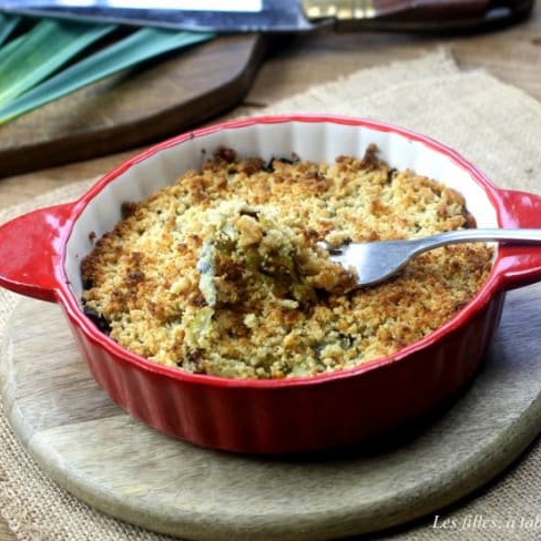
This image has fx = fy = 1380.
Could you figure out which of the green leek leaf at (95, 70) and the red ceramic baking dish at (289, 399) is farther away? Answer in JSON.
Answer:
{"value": "green leek leaf"}
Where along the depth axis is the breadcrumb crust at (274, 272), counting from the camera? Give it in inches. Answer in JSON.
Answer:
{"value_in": 20.5}
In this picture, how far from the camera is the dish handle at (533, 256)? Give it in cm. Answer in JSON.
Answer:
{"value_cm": 51.8}
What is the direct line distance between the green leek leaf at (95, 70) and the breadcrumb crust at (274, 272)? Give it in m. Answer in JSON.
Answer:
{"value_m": 0.250}
